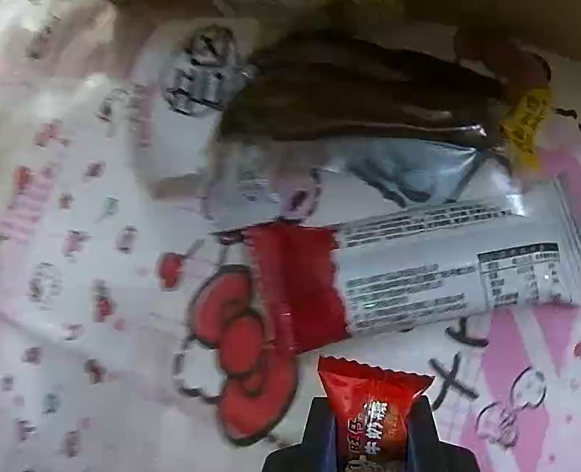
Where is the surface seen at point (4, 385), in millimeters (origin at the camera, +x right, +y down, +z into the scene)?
(-130, 60, 170)

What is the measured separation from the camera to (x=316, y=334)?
0.137 m

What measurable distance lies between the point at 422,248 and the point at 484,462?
6.8cm

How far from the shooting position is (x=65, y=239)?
18.2 cm

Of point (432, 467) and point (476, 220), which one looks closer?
point (432, 467)

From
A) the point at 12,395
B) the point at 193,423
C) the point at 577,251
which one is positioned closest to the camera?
the point at 577,251

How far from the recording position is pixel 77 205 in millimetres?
184

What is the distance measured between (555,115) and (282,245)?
0.106 metres

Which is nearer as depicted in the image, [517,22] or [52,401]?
[517,22]

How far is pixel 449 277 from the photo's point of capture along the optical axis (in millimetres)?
127

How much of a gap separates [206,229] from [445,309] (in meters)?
0.088

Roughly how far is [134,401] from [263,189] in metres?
0.089

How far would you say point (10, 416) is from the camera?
16.6 cm

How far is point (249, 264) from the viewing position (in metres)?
0.158

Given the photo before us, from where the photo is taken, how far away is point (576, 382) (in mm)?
116

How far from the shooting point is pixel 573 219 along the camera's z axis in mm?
129

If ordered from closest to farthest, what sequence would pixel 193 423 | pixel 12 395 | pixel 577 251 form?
pixel 577 251 < pixel 193 423 < pixel 12 395

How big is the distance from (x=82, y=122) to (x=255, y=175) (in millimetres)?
95

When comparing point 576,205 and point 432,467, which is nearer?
point 432,467

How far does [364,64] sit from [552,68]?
0.073 meters

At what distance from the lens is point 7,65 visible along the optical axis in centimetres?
22.4

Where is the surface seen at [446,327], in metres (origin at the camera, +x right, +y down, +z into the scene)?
(0.048, 0.028, 0.135)

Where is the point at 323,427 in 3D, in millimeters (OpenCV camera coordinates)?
(7, 42, 97)
